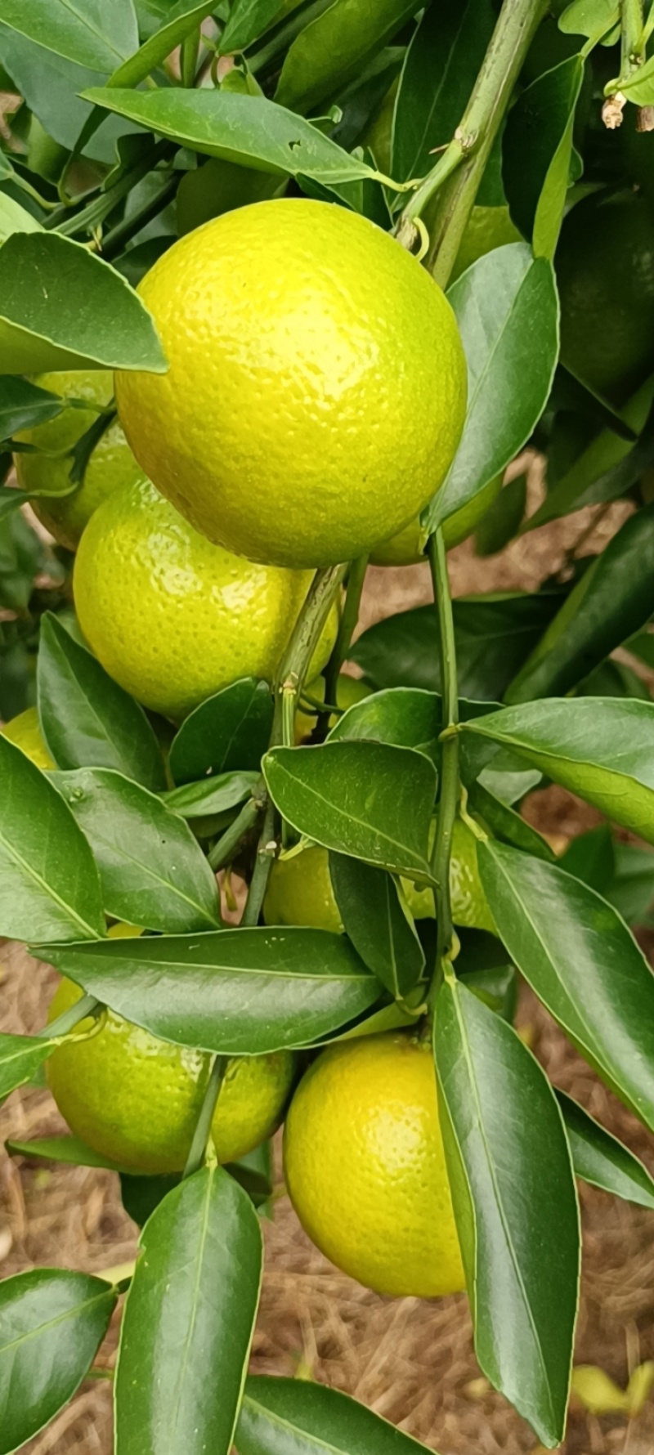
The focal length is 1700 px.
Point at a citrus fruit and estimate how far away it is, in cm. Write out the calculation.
Pixel: (296, 384)
Opposite edges: (279, 201), (313, 565)
Size in pixels = √((313 - 279)² + (565 - 201)²) = 366 px
True size ≈ 6.5 cm
Depth = focal length × true size / size in pixels = 1700 × 6.5 / 366 = 30.2 cm
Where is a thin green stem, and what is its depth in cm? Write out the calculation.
Pixel: (449, 758)
Opposite edges: (432, 1007), (440, 527)
Size in pixels = √((440 - 432)² + (1007 - 527)²) = 480 px
True size ≈ 10.1 cm
Depth = focal length × true size / size in pixels = 1700 × 10.1 / 480 = 35.8 cm
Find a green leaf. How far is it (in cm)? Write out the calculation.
Pixel: (508, 1205)
Opposite edges: (473, 996), (548, 1445)
Size in pixels = √((548 - 473)² + (1445 - 996)²) = 455 px
True size ≈ 8.9 cm
Depth = focal length × true size / size in pixels = 1700 × 8.9 / 455 = 33.3 cm
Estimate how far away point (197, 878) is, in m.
0.36
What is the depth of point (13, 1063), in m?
0.33
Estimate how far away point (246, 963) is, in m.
0.34
